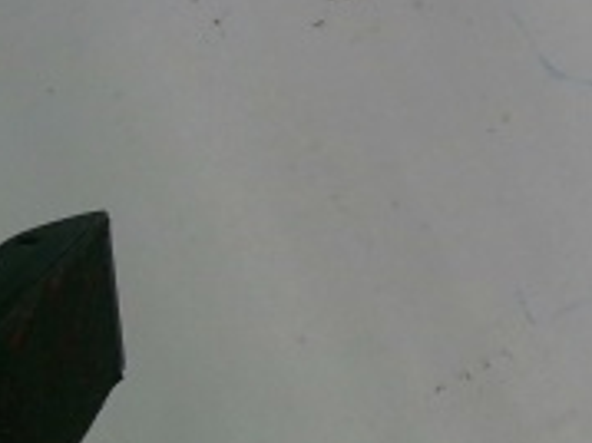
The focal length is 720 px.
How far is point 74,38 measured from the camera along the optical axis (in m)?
0.301

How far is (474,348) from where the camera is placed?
11.09 inches

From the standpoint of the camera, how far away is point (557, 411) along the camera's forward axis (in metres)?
0.278

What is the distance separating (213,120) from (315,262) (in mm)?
71

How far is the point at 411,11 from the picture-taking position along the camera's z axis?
0.293 m

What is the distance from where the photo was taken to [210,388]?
0.287 metres

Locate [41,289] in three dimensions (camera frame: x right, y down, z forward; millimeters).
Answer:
(-26, 7, 78)

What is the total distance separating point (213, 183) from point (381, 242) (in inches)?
2.82

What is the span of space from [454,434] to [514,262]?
7.2 cm

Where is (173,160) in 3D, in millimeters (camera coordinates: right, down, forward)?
(-48, -25, 294)

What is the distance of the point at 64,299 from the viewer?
0.083m

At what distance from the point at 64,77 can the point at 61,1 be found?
0.105 ft

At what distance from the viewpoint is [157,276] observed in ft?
0.956

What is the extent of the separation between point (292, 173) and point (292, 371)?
0.258ft

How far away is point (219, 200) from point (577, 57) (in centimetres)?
15.9

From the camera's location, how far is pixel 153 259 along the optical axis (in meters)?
0.292

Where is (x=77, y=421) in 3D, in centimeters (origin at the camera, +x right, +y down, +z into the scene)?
(-2.5, 2.3, 8.7)

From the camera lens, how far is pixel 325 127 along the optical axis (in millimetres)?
292
